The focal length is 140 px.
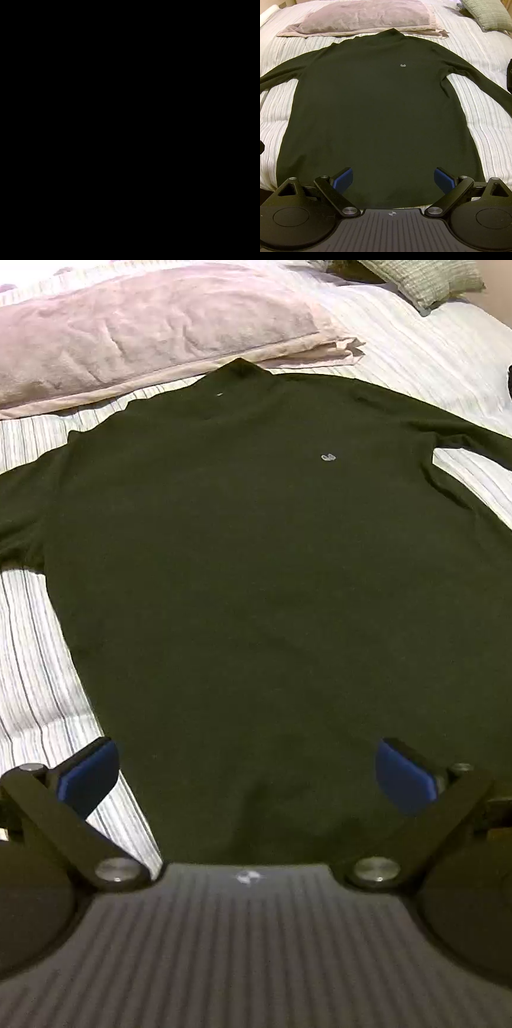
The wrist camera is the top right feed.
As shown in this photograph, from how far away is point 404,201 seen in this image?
0.261 m

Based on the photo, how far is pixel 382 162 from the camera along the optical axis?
1.003ft

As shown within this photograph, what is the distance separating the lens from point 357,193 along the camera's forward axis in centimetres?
26.9

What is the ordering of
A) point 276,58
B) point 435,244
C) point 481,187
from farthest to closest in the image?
point 276,58 > point 481,187 > point 435,244

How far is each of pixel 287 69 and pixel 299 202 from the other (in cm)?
55.5

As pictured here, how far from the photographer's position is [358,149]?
0.318m

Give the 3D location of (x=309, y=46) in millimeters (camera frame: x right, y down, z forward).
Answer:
(-333, -358, 509)

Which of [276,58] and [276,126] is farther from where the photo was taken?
[276,58]

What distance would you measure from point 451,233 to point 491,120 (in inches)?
17.53

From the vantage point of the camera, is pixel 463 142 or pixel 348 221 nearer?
pixel 348 221

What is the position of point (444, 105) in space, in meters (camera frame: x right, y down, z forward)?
(0.156, -0.057, 0.370)

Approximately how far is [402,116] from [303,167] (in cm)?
26.8

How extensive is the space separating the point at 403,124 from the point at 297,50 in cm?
56.2

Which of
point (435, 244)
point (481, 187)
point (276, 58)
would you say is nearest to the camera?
point (435, 244)

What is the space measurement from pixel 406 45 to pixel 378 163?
0.445 m

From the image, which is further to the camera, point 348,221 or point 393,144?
point 393,144

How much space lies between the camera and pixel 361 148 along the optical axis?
1.046 feet

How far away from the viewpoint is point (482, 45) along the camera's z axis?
1.774ft

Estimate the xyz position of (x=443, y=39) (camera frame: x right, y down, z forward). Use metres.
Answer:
(0.257, -0.400, 0.541)

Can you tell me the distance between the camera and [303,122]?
1.138 feet

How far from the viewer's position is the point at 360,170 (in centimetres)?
29.4

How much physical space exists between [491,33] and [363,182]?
1029mm

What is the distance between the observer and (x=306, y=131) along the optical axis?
33.5 cm
